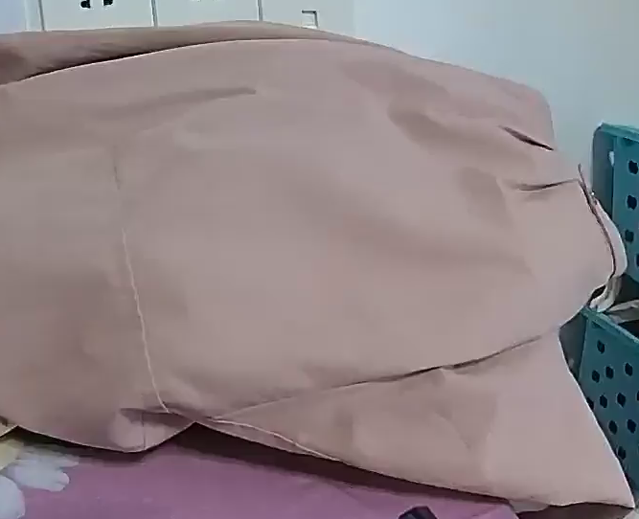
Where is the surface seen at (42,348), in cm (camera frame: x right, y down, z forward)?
(-14.3, 4.5, 28.0)

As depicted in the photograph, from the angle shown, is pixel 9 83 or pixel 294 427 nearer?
pixel 294 427

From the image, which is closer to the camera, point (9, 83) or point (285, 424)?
point (285, 424)

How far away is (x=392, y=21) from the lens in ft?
1.67

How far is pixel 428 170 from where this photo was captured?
1.146 feet

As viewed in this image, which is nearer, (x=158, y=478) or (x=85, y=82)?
(x=158, y=478)

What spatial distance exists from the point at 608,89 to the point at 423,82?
16.13 inches

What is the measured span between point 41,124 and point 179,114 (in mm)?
86

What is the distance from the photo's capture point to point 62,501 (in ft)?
0.77

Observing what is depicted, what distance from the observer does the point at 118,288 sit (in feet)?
0.96

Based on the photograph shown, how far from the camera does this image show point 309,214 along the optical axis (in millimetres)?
324

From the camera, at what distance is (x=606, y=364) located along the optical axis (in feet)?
2.11

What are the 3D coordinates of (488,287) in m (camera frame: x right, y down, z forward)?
(0.094, 0.013, 0.318)

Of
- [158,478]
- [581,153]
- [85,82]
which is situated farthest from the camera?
[581,153]

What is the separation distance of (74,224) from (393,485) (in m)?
0.22

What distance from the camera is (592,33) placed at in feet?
2.00

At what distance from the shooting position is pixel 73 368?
276 mm

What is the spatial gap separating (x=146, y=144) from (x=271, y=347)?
14.1 cm

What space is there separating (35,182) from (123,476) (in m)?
0.18

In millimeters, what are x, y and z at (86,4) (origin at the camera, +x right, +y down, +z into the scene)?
(-165, -205, 404)

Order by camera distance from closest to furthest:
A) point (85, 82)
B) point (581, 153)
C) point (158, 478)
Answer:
point (158, 478)
point (85, 82)
point (581, 153)

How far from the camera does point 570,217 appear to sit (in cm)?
37.7

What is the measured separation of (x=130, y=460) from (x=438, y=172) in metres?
0.24
